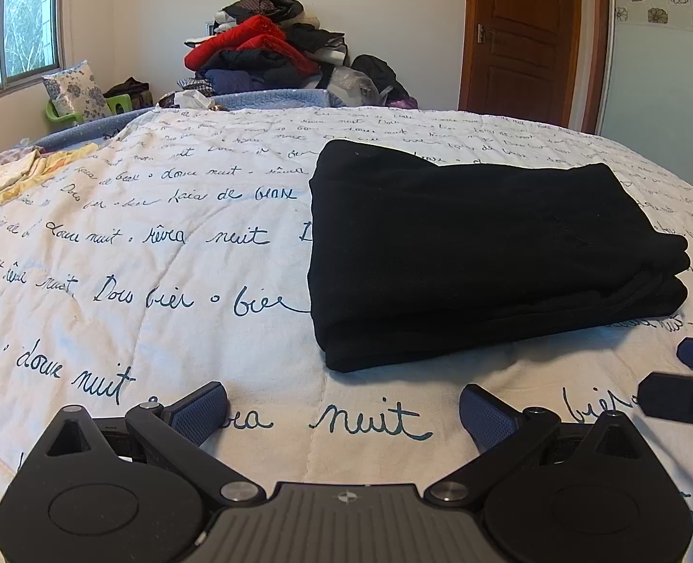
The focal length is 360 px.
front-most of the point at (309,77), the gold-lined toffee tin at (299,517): no gold-lined toffee tin in view
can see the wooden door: YES
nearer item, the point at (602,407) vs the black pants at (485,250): the point at (602,407)
